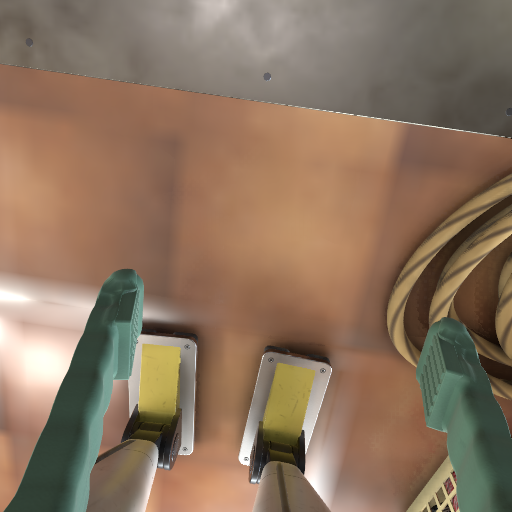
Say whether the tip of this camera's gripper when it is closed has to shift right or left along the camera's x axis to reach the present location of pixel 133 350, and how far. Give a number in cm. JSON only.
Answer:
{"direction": "left", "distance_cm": 5.8}

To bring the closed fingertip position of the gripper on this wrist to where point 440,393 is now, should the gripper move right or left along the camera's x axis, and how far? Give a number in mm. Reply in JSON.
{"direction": "right", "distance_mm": 54}

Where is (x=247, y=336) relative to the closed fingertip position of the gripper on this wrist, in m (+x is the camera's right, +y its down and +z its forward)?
(-0.025, 0.093, 0.416)

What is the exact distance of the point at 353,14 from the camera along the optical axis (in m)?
0.45

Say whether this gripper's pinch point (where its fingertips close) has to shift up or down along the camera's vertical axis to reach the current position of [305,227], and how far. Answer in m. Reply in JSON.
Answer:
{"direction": "up", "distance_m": 0.071}

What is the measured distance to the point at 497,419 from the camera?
4.44 inches

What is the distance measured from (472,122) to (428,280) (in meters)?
0.21

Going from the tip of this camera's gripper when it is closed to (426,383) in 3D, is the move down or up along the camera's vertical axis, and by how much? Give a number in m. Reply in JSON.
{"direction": "down", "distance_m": 0.020}

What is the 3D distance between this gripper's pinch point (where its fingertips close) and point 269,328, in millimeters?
418

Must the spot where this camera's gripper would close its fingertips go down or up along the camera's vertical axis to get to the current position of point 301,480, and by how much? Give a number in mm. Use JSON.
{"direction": "down", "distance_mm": 236}

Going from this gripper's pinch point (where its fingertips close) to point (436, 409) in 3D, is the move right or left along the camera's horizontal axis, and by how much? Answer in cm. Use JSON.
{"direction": "right", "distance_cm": 5.3}

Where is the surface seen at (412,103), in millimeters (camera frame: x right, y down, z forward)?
(193, -188, 471)

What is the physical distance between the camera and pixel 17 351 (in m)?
0.63

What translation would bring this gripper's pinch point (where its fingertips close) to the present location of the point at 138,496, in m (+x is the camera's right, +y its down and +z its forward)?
(-0.127, 0.206, 0.202)

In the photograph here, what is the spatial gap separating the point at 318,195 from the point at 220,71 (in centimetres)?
20.0

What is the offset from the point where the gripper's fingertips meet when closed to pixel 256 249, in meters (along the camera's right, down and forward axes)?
(-0.011, -0.040, 0.371)

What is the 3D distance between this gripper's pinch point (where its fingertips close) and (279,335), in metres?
0.42

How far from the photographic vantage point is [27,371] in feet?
2.09

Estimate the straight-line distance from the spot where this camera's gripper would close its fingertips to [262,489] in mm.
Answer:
338

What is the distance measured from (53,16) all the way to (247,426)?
2.069 ft
